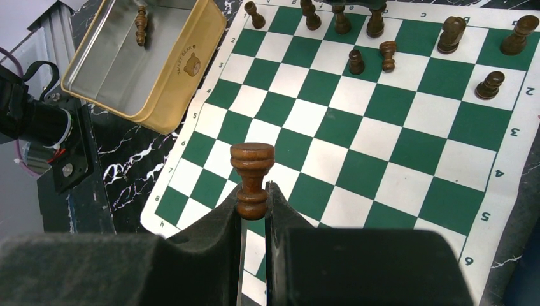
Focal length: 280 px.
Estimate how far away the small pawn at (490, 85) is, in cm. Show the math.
Actual size ≈ 2.5 cm
Edges: (479, 97), (502, 74)
Apparent size = √((502 - 479)² + (97 - 74)²) = 33 px
Depth = focal length · actual size / apparent size = 280 · 2.5 / 33 = 21.2 cm
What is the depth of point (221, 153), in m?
0.317
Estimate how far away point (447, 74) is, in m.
0.250
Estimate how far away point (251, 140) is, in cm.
30.7
